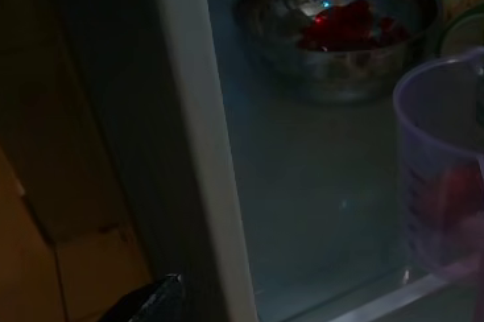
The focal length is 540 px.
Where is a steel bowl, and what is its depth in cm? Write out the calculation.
Location: (278, 4)
Edges: (242, 34), (437, 34)
Span in pixels = 437 - 242 = 195 px
Real span ≈ 16.7 cm
Depth = focal length × real span / span in pixels = 540 × 16.7 / 195 = 46.2 cm
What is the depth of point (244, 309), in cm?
26.1
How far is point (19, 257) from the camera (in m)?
0.85
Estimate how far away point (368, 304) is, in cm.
35.0
